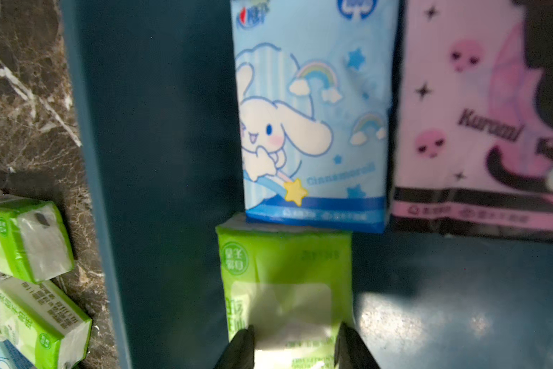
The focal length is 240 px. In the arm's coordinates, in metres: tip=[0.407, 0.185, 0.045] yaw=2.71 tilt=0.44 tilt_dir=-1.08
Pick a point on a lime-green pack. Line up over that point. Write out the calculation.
Lime-green pack: at (283, 271)
Where the gripper would land: (294, 337)
Error right in the picture: about -0.002 m
Error up in the picture: about 0.029 m
Picture right, in the arm's axes = (cos(yaw), sin(yaw)) = (cos(2.71), sin(2.71)) = (-0.908, 0.418)
Picture up, in the arm's axes = (-sin(yaw), cos(yaw)) = (-0.418, -0.908)
Move = error right * picture right + error up * picture up = -0.002 * (-0.908, 0.418) + 0.029 * (-0.418, -0.908) = (-0.010, -0.027) m
New position = tip + move = (0.407, 0.185) + (-0.010, -0.027) = (0.397, 0.158) m
Distance to move = sqrt((-0.010)^2 + (-0.027)^2) = 0.029 m
Lined up before moving (within 0.02 m)? 0.029 >= 0.02, so no
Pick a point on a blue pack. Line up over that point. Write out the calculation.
Blue pack: at (309, 112)
Where the gripper would land: (294, 337)
Error right in the picture: about 0.005 m
Error up in the picture: about 0.079 m
Picture right, in the arm's axes = (cos(yaw), sin(yaw)) = (cos(2.71), sin(2.71)) = (-0.908, 0.418)
Picture up, in the arm's axes = (-sin(yaw), cos(yaw)) = (-0.418, -0.908)
Move = error right * picture right + error up * picture up = 0.005 * (-0.908, 0.418) + 0.079 * (-0.418, -0.908) = (-0.038, -0.070) m
New position = tip + move = (0.407, 0.185) + (-0.038, -0.070) = (0.369, 0.115) m
Distance to move = sqrt((-0.038)^2 + (-0.070)^2) = 0.080 m
Lined up before moving (within 0.02 m)? 0.080 >= 0.02, so no
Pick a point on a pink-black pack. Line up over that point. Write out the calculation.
Pink-black pack: at (508, 112)
Where the gripper would land: (294, 337)
Error right in the picture: about 0.056 m
Error up in the picture: about 0.077 m
Picture right, in the arm's axes = (cos(yaw), sin(yaw)) = (cos(2.71), sin(2.71)) = (-0.908, 0.418)
Picture up, in the arm's axes = (-sin(yaw), cos(yaw)) = (-0.418, -0.908)
Move = error right * picture right + error up * picture up = 0.056 * (-0.908, 0.418) + 0.077 * (-0.418, -0.908) = (-0.083, -0.047) m
New position = tip + move = (0.407, 0.185) + (-0.083, -0.047) = (0.324, 0.138) m
Distance to move = sqrt((-0.083)^2 + (-0.047)^2) = 0.095 m
Lined up before moving (within 0.02 m)? 0.095 >= 0.02, so no
